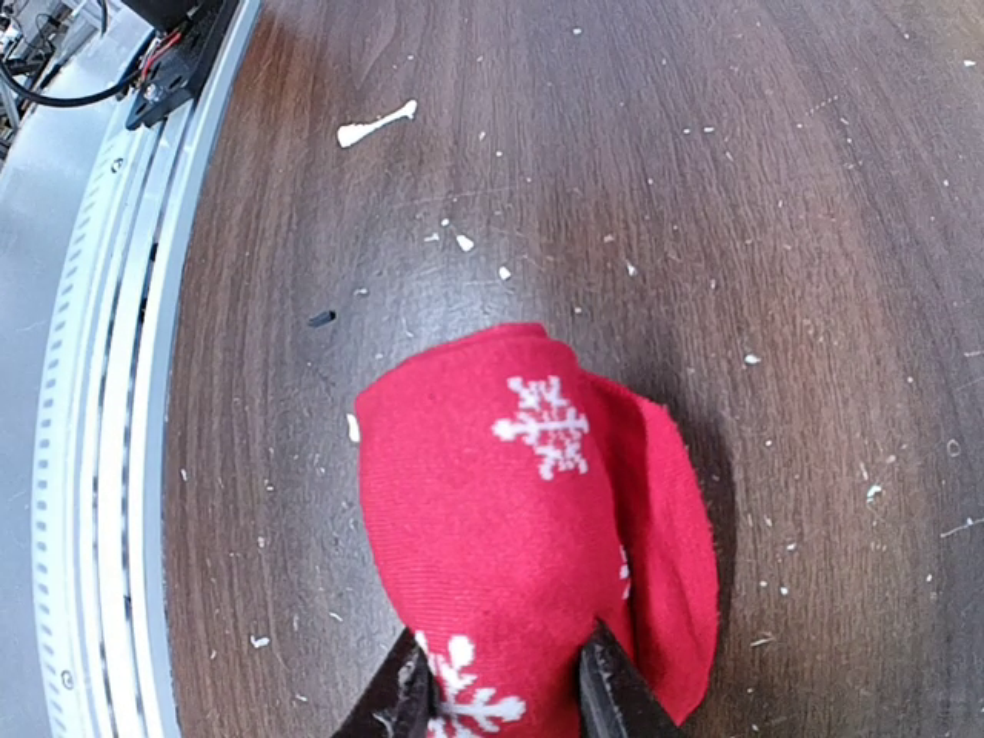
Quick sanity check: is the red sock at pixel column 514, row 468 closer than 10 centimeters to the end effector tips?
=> Yes
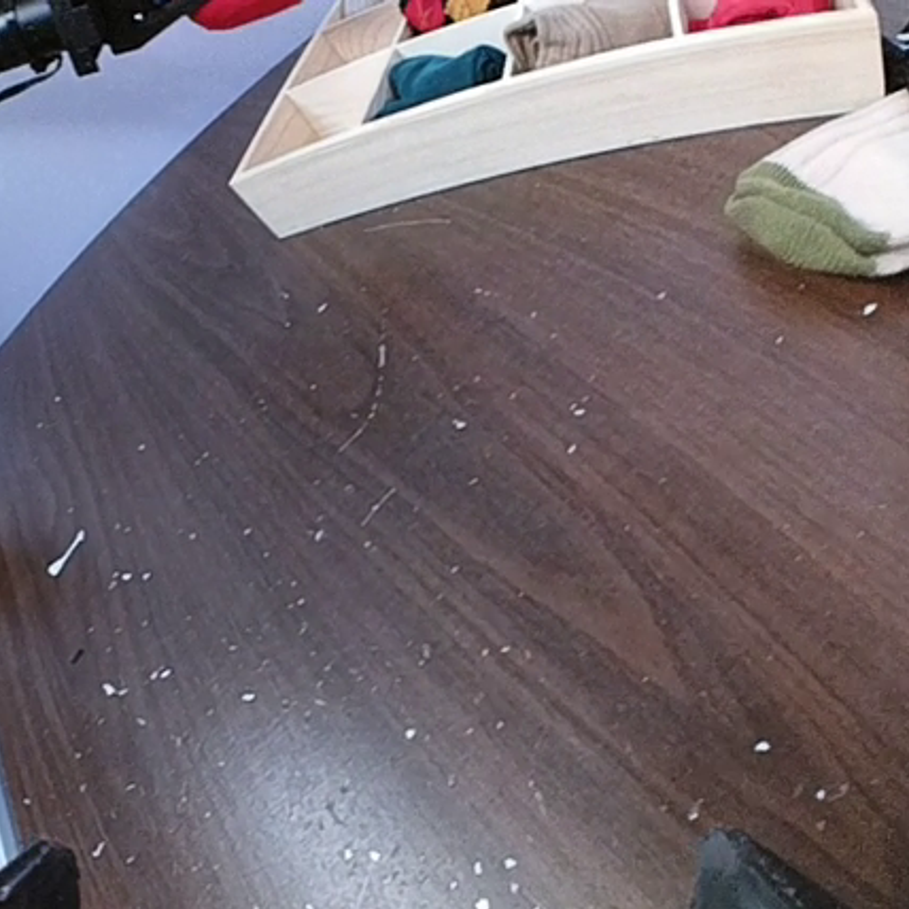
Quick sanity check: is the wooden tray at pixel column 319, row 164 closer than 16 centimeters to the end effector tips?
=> No
